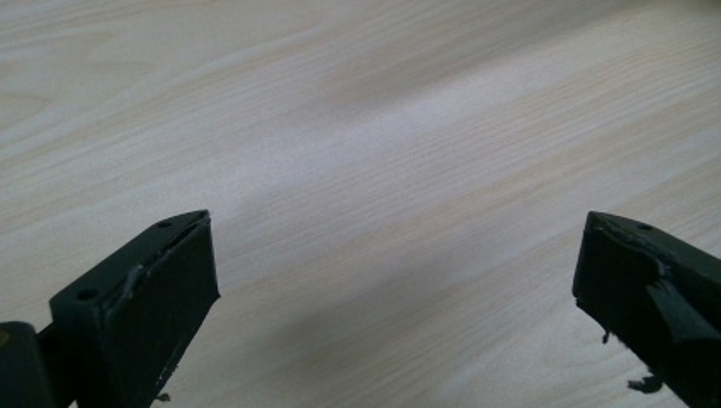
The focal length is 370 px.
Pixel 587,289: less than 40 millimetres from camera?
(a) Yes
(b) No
(b)
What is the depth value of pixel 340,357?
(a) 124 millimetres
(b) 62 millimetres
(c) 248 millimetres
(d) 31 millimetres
(a)
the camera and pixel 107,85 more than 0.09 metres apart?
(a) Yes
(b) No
(a)
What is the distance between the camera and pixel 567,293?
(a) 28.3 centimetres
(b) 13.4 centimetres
(b)
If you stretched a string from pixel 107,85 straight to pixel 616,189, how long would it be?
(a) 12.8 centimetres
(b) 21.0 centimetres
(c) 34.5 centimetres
(b)
